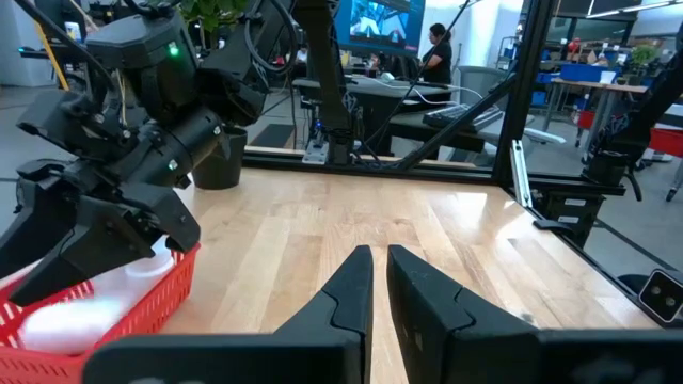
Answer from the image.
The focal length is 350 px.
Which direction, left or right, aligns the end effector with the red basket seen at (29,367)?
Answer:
left
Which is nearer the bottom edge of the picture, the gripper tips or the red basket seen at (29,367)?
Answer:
the red basket seen at (29,367)
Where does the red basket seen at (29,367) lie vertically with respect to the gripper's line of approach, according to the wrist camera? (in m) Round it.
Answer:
0.12 metres down
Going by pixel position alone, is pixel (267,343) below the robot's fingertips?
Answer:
yes
